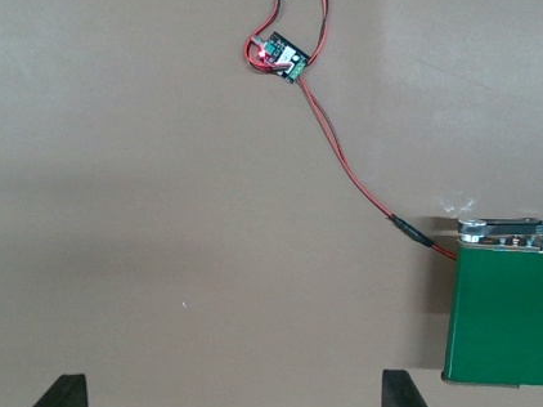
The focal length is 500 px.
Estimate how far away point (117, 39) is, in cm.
54.8
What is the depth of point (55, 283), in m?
0.59
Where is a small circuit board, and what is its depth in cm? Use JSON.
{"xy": [283, 54], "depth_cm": 54.0}
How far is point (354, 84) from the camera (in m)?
0.56
